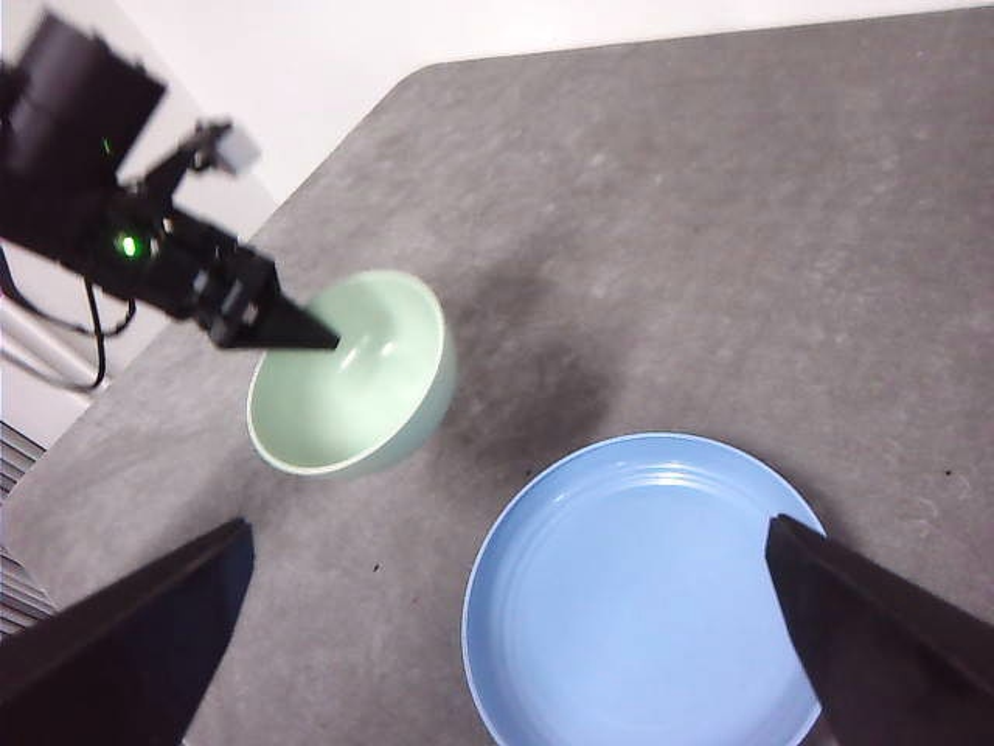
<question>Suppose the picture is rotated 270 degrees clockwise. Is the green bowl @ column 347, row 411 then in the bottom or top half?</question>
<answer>bottom</answer>
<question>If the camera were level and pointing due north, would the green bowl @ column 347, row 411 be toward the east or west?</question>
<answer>west</answer>
